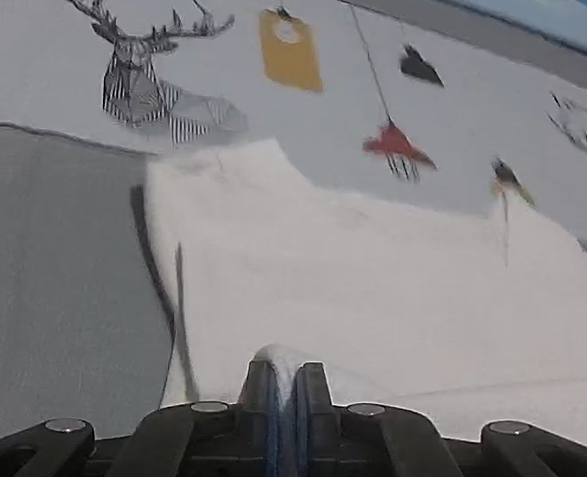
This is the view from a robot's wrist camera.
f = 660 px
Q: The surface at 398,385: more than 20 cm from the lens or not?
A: Yep.
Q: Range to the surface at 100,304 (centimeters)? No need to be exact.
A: 39 cm.
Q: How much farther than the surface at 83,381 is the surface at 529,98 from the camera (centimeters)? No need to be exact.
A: 44 cm.
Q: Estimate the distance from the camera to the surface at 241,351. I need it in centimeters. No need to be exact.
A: 40 cm.
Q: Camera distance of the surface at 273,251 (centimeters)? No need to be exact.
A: 46 cm.
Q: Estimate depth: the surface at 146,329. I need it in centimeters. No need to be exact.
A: 39 cm.
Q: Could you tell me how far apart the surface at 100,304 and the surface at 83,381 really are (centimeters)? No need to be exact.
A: 5 cm.
